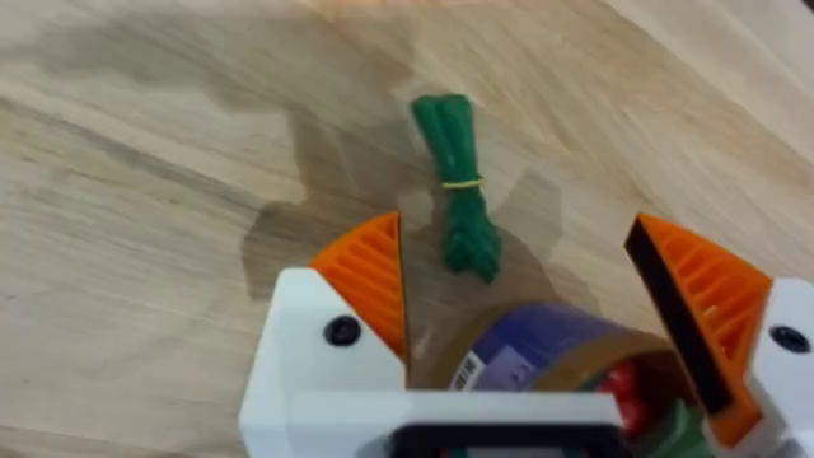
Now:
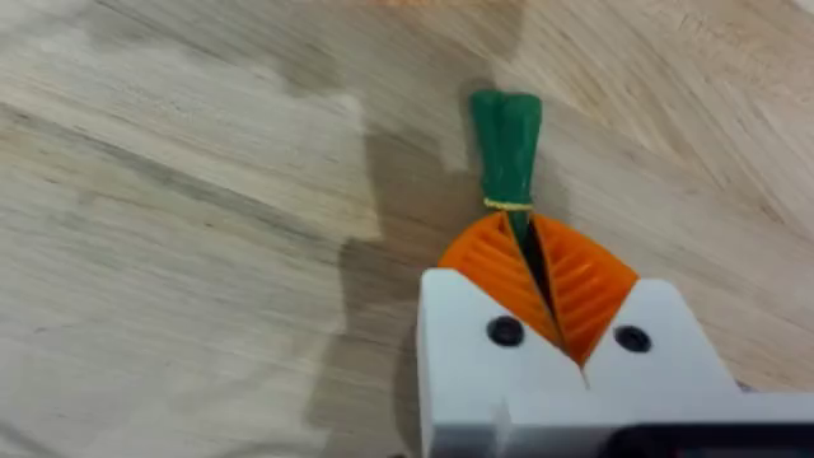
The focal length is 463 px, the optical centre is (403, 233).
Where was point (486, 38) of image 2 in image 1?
[408, 50]
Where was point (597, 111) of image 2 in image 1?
[500, 111]
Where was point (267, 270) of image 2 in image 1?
[226, 242]
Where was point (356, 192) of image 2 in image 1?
[304, 174]
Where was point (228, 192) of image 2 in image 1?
[191, 173]
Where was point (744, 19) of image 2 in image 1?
[607, 43]
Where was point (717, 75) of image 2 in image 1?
[591, 85]
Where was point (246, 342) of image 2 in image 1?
[205, 309]
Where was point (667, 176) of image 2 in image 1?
[558, 165]
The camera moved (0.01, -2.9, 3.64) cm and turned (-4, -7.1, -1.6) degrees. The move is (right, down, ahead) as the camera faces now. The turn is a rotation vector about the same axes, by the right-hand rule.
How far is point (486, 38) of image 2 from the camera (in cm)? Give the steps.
Same point in image 1: (408, 50)
Lens distortion: small
Corrected for the turn = (408, 50) rotated by (4, 7.1, 1.6) degrees = (473, 10)
Parallax in y = 10 - 38 = -28 px
Pixels from centre = 10 - 233 = -223 px
Depth = (focal length * move down - pixels from centre * move ahead) / parallax = (463 * (-2.9) - (-223) * 3.64) / (-28) = (-1342.7 - (-811.72)) / (-28) = -530.98 / (-28) = 19.0 cm
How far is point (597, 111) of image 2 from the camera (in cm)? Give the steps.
Same point in image 1: (500, 111)
Lens distortion: small
Corrected for the turn = (500, 111) rotated by (4, 7.1, 1.6) degrees = (569, 74)
Parallax in y = 74 - 111 = -37 px
Pixels from centre = 74 - 233 = -159 px
Depth = (focal length * move down - pixels from centre * move ahead) / parallax = (463 * (-2.9) - (-159) * 3.64) / (-37) = (-1342.7 - (-578.76)) / (-37) = -763.94 / (-37) = 20.6 cm
